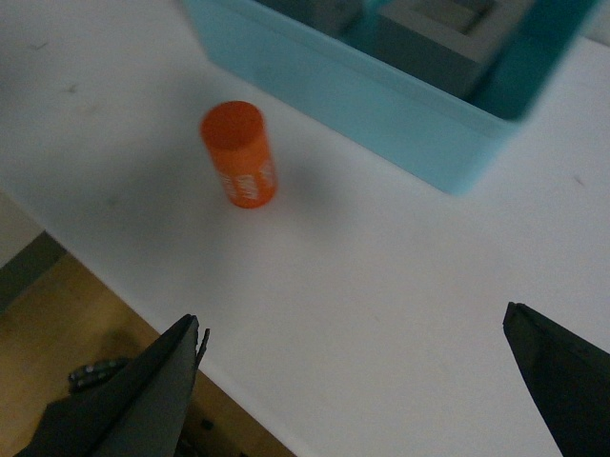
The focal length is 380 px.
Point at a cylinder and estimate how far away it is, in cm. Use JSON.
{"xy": [240, 155], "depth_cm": 25.7}
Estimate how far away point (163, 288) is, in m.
0.298
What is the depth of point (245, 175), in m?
0.279
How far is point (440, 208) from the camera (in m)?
0.320
